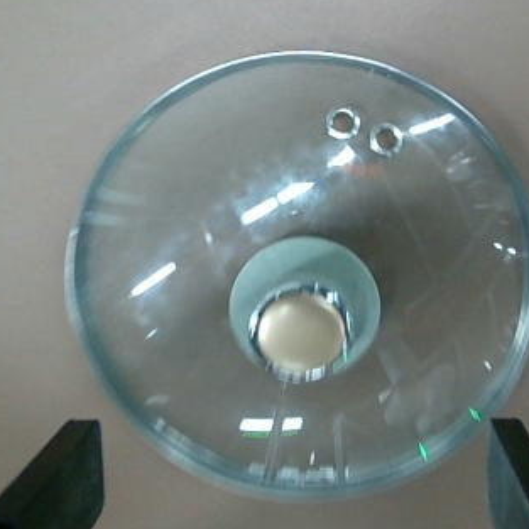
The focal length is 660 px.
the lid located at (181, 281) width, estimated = 23.8 centimeters
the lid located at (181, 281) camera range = 33.2 centimeters
